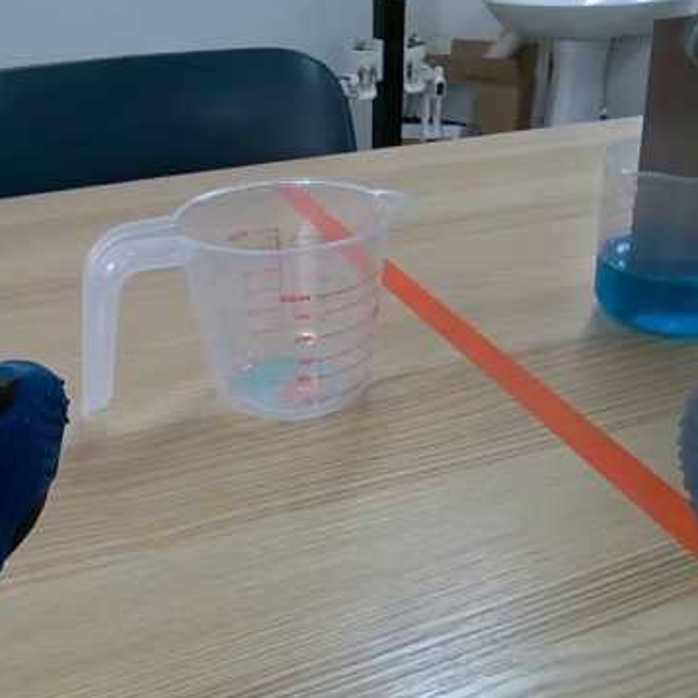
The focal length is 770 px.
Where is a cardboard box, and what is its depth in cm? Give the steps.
Position in the image: (504, 82)
Opposite edges: (477, 125), (482, 39)
Size in the image = √((482 − 477)² + (125 − 39)²) = 86 px
Physical size ≈ 28.1 cm
Distance from the camera = focal length × physical size / size in the image = 770 × 28.1 / 86 = 251.6 cm
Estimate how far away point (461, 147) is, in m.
0.740
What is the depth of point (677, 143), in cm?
35.7
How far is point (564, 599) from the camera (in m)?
0.251
